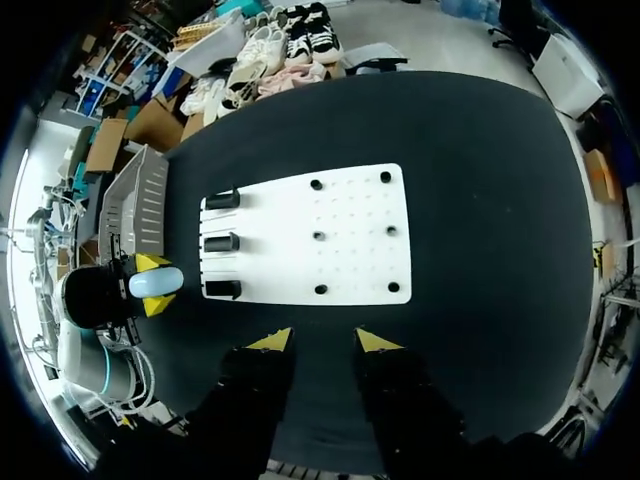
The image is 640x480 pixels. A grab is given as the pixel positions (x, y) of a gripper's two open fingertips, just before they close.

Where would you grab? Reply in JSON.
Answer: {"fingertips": [[228, 230], [229, 259]]}

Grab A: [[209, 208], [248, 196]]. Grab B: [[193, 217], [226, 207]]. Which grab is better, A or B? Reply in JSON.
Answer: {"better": "A", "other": "finger_hits_object"}

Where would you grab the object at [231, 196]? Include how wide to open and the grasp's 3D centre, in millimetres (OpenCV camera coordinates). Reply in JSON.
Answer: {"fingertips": [[227, 189], [227, 217]], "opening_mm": 42, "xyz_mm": [-138, -68, 273]}

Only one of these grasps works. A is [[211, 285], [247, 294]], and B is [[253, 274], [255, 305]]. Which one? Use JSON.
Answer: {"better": "A", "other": "misses"}

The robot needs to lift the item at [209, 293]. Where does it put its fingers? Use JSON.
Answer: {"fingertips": [[227, 272], [228, 301]]}

